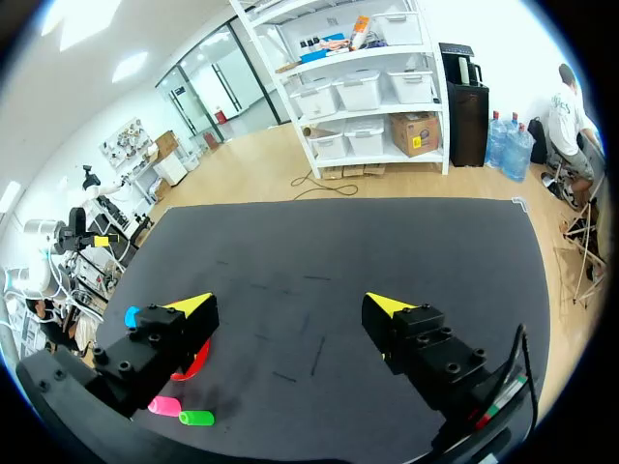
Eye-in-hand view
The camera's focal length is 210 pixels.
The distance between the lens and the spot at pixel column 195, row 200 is 2.6 m.
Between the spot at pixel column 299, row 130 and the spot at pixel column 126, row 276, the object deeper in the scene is the spot at pixel column 299, row 130.
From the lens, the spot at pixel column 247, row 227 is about 0.5 m away.
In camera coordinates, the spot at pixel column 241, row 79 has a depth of 3.1 m.
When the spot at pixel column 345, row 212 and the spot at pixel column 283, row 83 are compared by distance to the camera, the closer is the spot at pixel column 345, row 212.
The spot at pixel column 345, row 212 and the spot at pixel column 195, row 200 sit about 2.7 m from each other.
